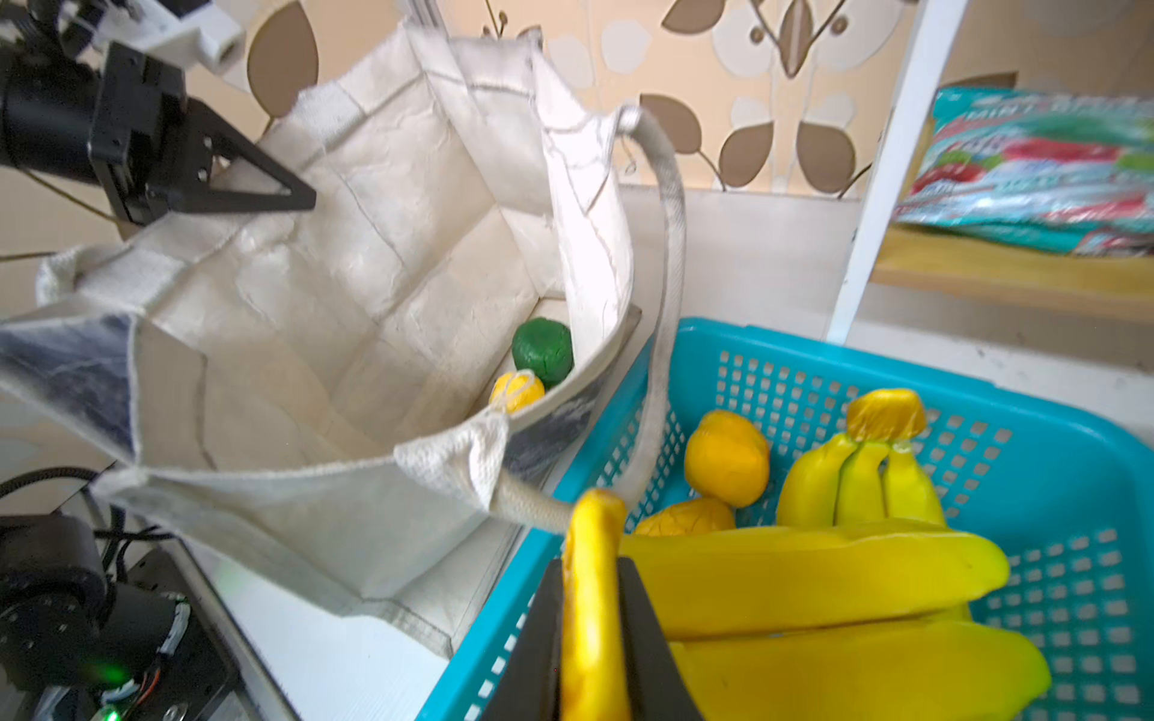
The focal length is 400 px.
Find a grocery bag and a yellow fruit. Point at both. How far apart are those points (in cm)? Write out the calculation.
Grocery bag: at (274, 356), depth ≈ 26.8 cm
Yellow fruit: at (727, 452), depth ≈ 28.5 cm
Gap across the image ≈ 31.3 cm
Depth gap = 28.5 - 26.8 = 1.7 cm
Total distance = sqrt(gap across the image^2 + depth gap^2) = sqrt(31.3^2 + 1.7^2) = 31.3 cm
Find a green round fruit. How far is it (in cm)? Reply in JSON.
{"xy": [543, 341], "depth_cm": 40.1}
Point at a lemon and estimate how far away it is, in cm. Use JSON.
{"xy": [531, 386], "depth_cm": 36.4}
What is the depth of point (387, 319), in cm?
37.1
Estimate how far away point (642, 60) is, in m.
0.582
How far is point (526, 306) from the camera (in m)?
0.496
